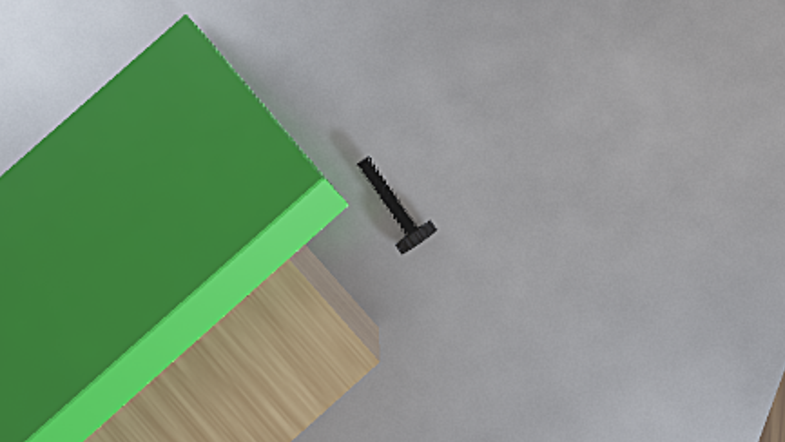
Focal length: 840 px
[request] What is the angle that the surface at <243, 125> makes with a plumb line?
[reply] Approx. 42 degrees.
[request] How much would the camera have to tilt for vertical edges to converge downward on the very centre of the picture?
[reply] Approx. 2 degrees.
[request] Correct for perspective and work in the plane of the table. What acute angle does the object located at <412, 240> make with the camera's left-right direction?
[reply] Approx. 55 degrees.
